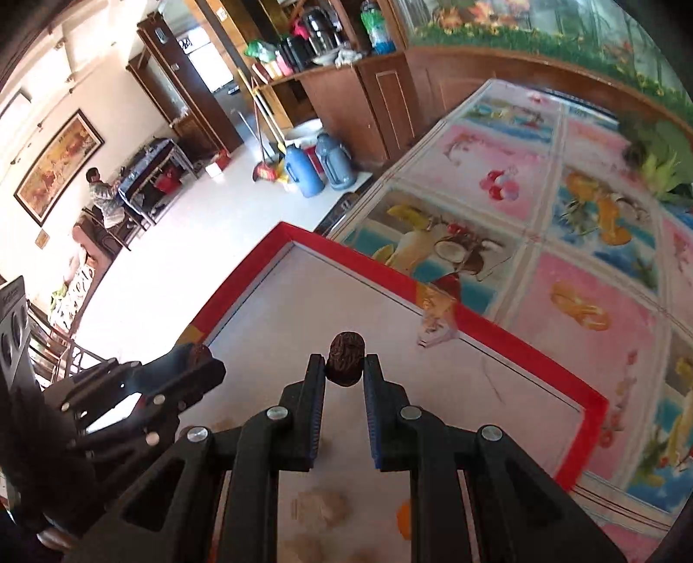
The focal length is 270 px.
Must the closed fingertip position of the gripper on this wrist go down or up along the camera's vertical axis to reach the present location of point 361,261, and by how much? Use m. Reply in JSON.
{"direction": "up", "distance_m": 0.057}

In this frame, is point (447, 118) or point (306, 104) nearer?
point (447, 118)

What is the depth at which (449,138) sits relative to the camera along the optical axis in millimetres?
251

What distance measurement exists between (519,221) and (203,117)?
3.519 m

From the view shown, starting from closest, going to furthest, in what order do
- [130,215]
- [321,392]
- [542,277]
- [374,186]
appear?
1. [321,392]
2. [542,277]
3. [374,186]
4. [130,215]

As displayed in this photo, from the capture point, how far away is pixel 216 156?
2.650m

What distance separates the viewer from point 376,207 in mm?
224

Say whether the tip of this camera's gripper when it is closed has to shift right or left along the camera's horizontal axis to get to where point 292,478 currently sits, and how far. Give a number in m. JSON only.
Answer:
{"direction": "left", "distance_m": 0.032}

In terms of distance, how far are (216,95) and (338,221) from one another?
13.523ft

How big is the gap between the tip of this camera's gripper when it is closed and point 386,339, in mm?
41

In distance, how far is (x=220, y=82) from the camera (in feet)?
9.745

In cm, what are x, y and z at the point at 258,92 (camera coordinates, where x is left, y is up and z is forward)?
(57.6, 136.8, 136.9)

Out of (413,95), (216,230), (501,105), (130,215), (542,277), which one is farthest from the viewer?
(130,215)

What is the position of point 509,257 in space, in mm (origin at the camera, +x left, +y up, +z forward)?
(-121, 26, 168)

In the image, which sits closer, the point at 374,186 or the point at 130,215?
the point at 374,186

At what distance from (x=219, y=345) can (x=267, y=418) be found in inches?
5.78

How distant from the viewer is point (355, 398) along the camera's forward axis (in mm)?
148

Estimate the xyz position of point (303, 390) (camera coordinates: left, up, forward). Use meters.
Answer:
(0.014, -0.035, 0.091)

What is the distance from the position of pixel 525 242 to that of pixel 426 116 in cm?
128.0

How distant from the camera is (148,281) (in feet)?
6.328

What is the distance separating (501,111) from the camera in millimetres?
263

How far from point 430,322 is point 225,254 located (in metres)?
1.735

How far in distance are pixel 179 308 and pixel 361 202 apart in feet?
5.652

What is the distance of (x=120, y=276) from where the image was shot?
7.650 ft

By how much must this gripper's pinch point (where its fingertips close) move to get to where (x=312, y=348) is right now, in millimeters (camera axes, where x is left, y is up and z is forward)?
(22, 0, 44)

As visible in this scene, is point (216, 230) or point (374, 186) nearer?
point (374, 186)

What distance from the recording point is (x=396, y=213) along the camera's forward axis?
216 millimetres
